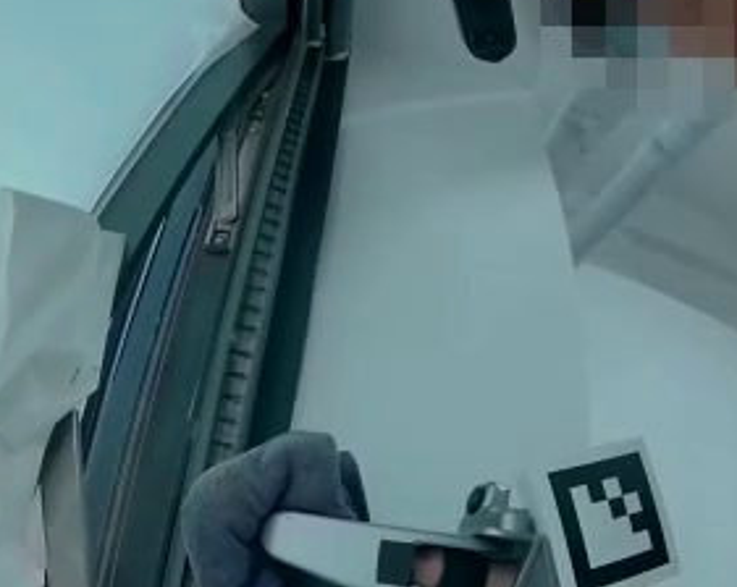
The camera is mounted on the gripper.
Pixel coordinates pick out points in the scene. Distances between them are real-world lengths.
d(the spot at (510, 127), the spot at (483, 229)): 0.200 m
spatial distance the spot at (355, 297) to the spot at (378, 197): 0.121 m
the spot at (510, 127) depth value: 0.534 m
the spot at (355, 297) camera distance: 0.347 m
camera range to the spot at (142, 355): 0.259 m
the spot at (628, 467) distance to camera: 0.161 m
depth to the spot at (378, 197): 0.416 m
